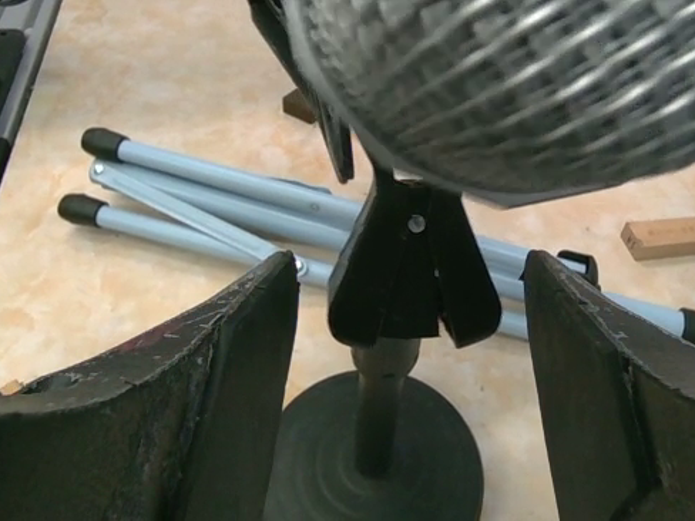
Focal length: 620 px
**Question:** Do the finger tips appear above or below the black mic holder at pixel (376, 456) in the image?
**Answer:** above

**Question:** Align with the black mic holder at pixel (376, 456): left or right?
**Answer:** left

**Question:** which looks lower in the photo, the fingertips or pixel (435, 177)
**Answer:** the fingertips

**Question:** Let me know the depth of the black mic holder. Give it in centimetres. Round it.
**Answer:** 27

